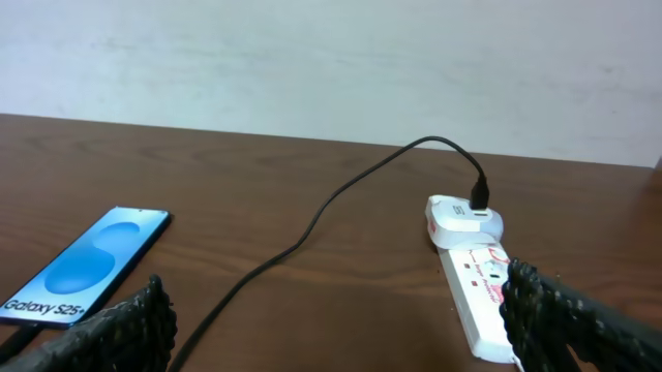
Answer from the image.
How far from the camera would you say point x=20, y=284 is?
0.303m

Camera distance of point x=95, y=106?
0.634m

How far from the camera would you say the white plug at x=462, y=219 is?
0.330m

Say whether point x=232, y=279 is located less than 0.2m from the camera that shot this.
No

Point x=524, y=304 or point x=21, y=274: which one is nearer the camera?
Point x=524, y=304

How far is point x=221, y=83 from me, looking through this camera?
0.593m

